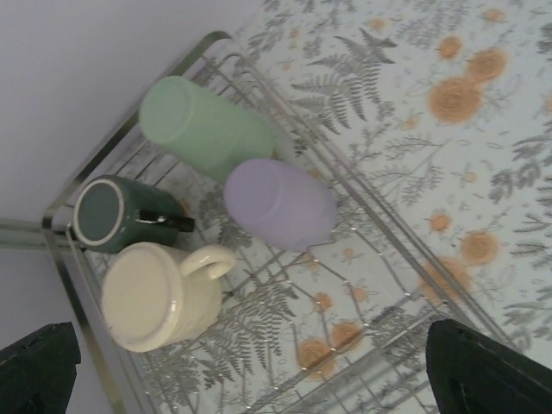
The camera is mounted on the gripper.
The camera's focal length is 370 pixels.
Query: depth from camera for the lilac tumbler
Roughly is fine. If it isn't there, say "NOT_FOUND".
Result: 283 millimetres
Query: Point to a cream-yellow mug. If it isn't there, say "NOT_FOUND".
Result: (160, 297)
Query: At which pixel can you see the dark green-black mug, and how far away, in mm? If it isn't there, say "NOT_FOUND".
Result: (111, 211), 370 millimetres
Query: Find the mint-green tumbler and give the pixel. If it isn't there, say "NOT_FOUND".
Result: (203, 129)
